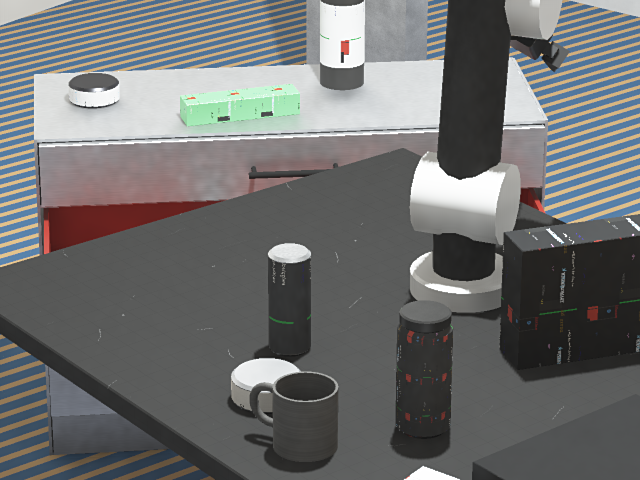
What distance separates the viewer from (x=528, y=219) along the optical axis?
10.958ft

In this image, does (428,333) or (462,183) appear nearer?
(428,333)

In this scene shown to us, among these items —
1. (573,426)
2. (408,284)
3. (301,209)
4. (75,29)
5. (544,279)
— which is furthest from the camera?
(75,29)

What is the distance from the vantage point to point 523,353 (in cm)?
291.0

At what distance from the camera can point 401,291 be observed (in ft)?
10.247

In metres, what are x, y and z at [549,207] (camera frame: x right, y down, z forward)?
(0.489, -0.069, 5.058)

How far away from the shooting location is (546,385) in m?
2.882

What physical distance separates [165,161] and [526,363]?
110.8cm

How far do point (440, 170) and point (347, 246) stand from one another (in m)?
0.267

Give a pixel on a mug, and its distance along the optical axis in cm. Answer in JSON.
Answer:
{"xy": [301, 415], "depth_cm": 268.4}

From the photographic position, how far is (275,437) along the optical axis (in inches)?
107.12

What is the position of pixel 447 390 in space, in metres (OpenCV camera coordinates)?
(0.147, 0.174, 2.742)

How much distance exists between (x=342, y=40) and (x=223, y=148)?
0.307m

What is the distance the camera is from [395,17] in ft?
16.134

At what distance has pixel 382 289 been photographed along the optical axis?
3.129 meters

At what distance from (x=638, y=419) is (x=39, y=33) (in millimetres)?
3608

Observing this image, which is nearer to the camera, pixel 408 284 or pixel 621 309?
pixel 621 309

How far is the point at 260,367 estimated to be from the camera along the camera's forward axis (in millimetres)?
2847
